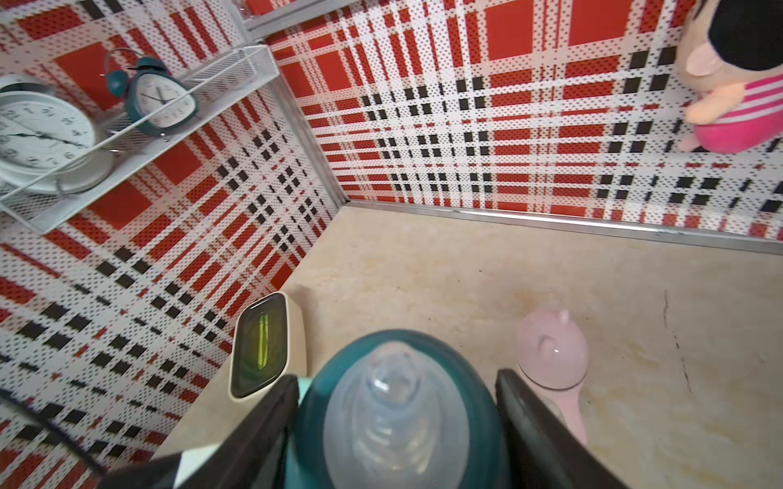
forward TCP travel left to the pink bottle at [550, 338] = 13.5 centimetres.
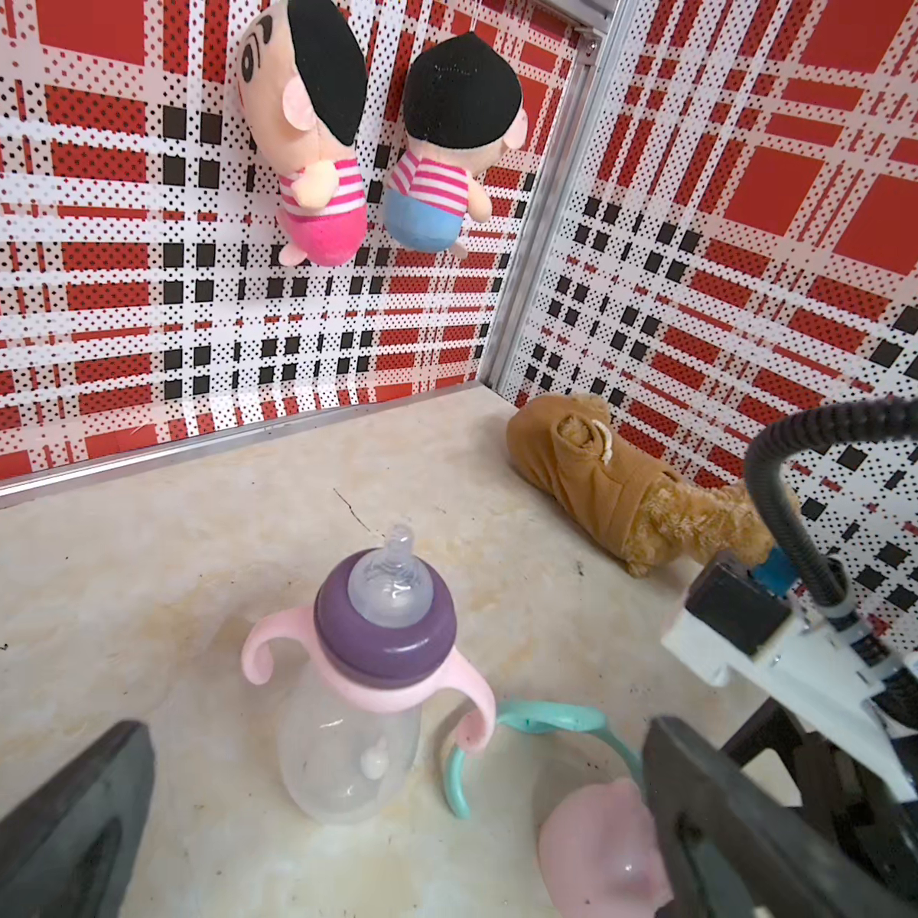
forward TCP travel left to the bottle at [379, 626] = 9.7 centimetres.
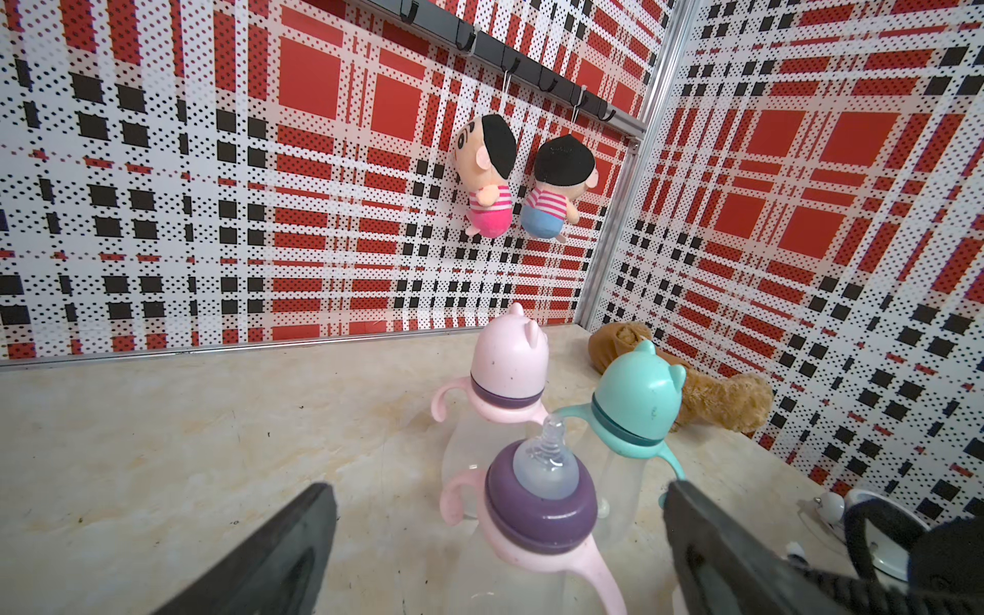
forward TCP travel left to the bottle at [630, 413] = 15.8 centimetres.
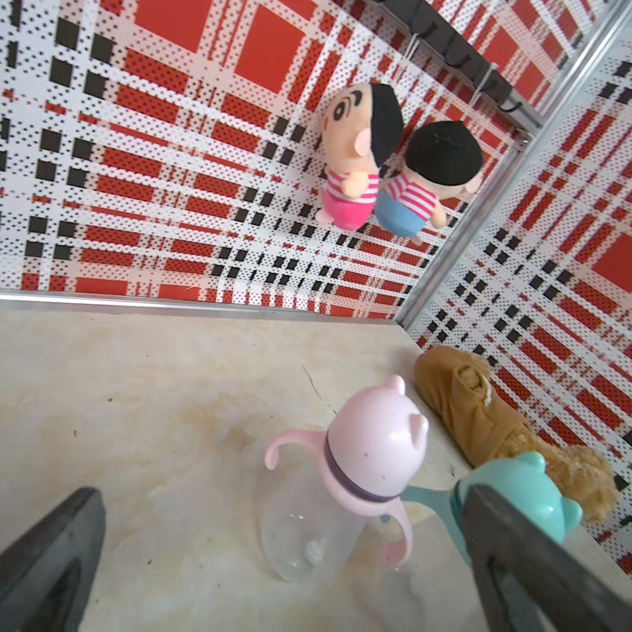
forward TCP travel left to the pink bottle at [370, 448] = 12.4 centimetres.
